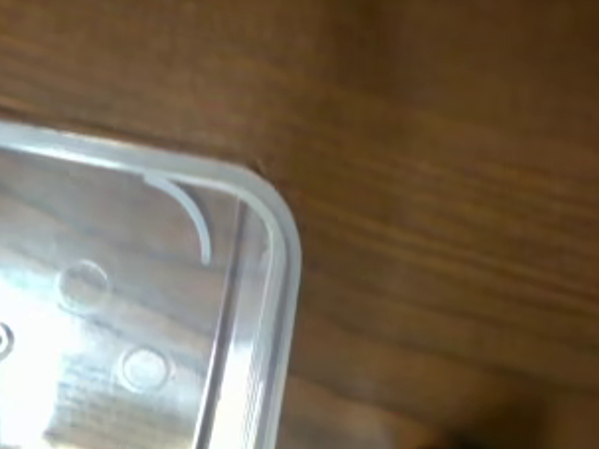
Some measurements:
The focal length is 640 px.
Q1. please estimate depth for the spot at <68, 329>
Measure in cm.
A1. Close to 23.2 centimetres.

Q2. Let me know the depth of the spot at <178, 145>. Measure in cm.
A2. Maybe 22.2 centimetres.

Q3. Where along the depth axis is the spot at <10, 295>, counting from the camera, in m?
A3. About 0.228 metres.

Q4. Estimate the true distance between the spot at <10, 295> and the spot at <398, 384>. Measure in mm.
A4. About 149 millimetres.

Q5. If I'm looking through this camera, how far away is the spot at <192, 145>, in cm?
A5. The spot at <192, 145> sits about 22.2 centimetres away.

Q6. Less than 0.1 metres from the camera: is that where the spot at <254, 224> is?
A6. no

